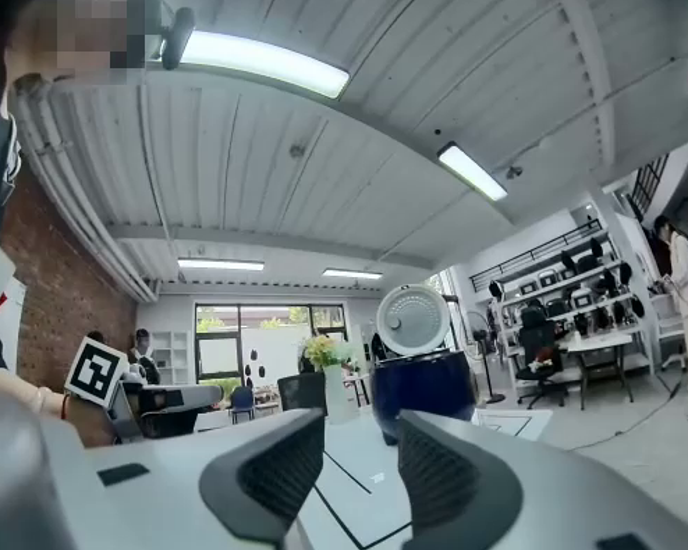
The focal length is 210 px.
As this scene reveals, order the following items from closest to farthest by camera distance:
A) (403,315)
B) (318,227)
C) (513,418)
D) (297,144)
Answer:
1. (513,418)
2. (403,315)
3. (297,144)
4. (318,227)

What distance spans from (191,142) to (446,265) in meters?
4.493

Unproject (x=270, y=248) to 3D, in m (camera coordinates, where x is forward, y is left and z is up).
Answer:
(2.903, 1.021, 0.384)

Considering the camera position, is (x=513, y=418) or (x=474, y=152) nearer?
(x=513, y=418)

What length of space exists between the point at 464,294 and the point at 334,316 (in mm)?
3637

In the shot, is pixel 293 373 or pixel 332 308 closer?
pixel 293 373

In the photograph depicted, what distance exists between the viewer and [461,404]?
1.243 ft

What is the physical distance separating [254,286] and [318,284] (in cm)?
145.3

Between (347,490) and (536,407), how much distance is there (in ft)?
8.980

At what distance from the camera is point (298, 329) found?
471.6 cm

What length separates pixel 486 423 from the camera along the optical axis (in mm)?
400

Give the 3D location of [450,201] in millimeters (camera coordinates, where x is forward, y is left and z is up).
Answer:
(2727, -1473, 1077)

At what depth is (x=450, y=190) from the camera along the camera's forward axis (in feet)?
8.217

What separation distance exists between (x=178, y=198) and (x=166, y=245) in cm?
104.7

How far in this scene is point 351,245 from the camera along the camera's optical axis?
11.727 ft

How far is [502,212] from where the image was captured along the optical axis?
2.824 meters

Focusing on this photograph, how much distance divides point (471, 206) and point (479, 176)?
3.529ft

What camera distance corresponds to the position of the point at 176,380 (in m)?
2.778

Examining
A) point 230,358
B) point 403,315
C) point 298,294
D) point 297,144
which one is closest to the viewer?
point 403,315

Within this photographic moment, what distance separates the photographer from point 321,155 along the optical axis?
1.940 metres

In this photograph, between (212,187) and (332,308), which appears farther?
(332,308)

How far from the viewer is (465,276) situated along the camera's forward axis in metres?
5.522

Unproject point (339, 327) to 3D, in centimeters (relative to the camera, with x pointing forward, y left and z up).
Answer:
(513.6, 12.9, -132.2)
